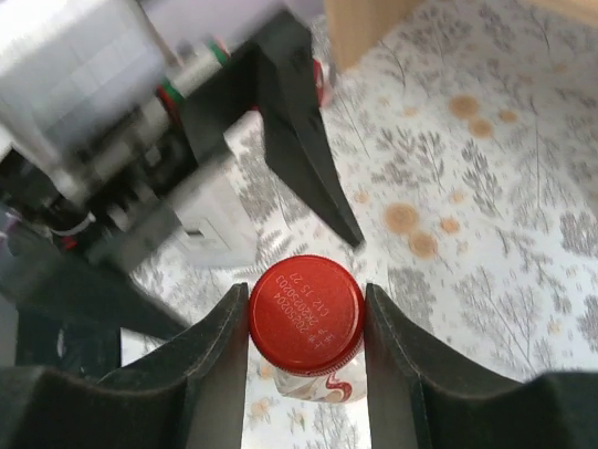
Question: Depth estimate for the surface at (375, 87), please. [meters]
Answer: 0.591 m

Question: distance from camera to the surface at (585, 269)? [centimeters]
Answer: 42.8 cm

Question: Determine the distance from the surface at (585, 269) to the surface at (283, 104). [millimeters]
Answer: 399 mm

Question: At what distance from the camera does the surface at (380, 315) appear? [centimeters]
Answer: 11.2 cm

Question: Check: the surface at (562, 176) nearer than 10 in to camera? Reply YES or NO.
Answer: NO

